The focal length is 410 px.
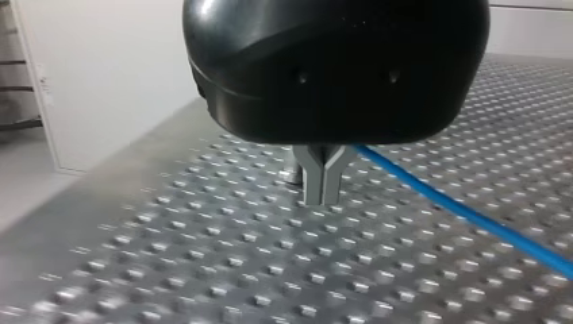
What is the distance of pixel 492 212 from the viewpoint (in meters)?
0.24

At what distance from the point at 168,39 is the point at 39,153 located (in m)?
0.89

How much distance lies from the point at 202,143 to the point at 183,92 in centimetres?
108.0

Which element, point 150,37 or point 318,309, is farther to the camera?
point 150,37

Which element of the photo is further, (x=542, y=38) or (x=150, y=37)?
(x=150, y=37)

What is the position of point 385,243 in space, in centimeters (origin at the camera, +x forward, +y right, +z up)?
(21.4, 4.9, -3.6)

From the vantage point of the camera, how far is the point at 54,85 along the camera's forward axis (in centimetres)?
143.5

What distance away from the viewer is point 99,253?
19.9cm

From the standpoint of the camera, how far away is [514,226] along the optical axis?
0.23 m

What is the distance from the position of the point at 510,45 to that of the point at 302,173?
3.241 feet

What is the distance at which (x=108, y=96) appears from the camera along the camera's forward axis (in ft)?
4.60

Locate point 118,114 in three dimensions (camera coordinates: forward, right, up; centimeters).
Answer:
(142.5, -59.8, 21.0)

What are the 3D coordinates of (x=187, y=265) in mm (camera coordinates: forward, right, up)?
(194, -49, -43)

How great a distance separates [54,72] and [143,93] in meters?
0.34

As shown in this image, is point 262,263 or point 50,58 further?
point 50,58

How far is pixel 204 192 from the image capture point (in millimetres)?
253

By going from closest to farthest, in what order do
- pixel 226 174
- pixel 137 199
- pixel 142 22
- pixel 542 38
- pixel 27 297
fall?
pixel 27 297, pixel 137 199, pixel 226 174, pixel 542 38, pixel 142 22

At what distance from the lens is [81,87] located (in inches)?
55.51

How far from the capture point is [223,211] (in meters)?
0.24

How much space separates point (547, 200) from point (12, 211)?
5.110 feet

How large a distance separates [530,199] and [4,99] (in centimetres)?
202.3

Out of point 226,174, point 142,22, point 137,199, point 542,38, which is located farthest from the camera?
point 142,22

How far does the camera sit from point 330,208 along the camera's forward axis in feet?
0.79
